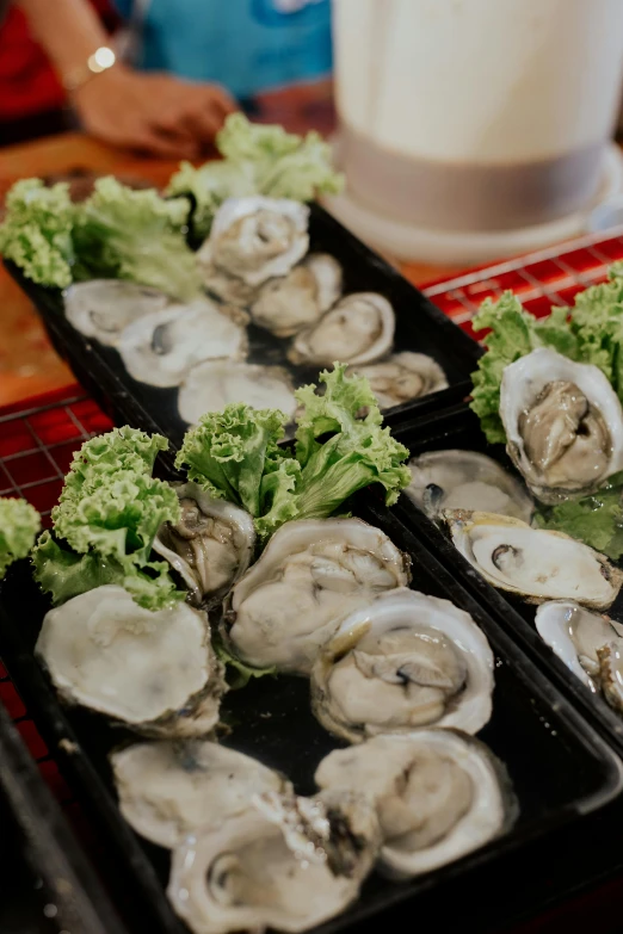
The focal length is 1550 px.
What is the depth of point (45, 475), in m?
0.847
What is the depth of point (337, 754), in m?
0.661
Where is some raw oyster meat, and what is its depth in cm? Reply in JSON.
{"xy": [423, 795], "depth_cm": 64.0}
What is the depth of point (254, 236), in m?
0.984
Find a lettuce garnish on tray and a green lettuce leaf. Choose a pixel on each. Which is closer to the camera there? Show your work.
Lettuce garnish on tray: pixel (312, 462), depth ≈ 76.2 cm
Green lettuce leaf: pixel (111, 523), depth ≈ 69.2 cm
Comparison: 69.2 < 76.2
Closer to the camera: green lettuce leaf
